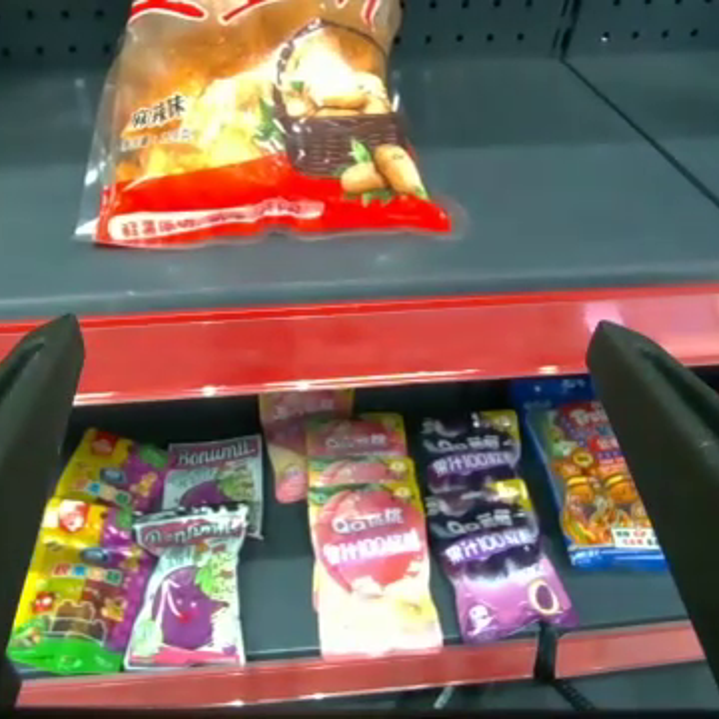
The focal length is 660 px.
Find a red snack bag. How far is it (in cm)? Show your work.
Position in the image: (248, 146)
Endpoints: (98, 123), (402, 123)
Apparent span = 402 − 98 = 304 px
Physical span ≈ 15.2 cm
Distance = focal length × physical span ÷ apparent span = 660 × 15.2 ÷ 304 = 33.0 cm
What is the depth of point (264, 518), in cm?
69.5
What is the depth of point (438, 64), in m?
0.514
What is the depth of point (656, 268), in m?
0.316
